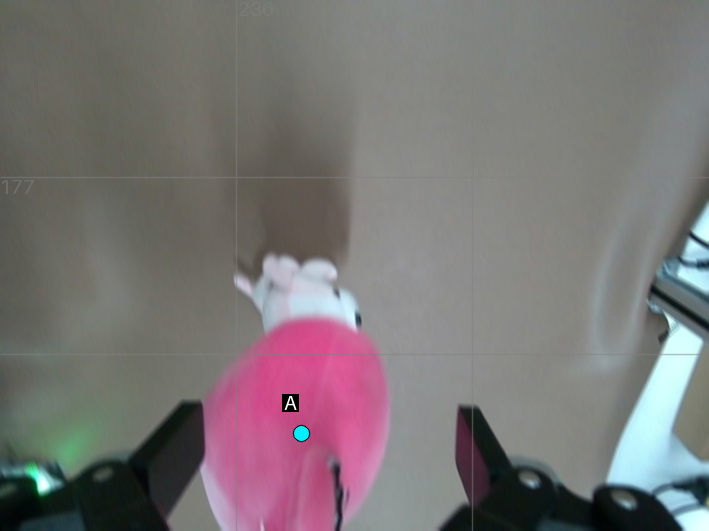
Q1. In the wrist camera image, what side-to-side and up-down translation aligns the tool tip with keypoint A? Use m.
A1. left by 0.020; down by 0.030

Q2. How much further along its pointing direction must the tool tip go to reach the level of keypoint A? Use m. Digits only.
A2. 0.060

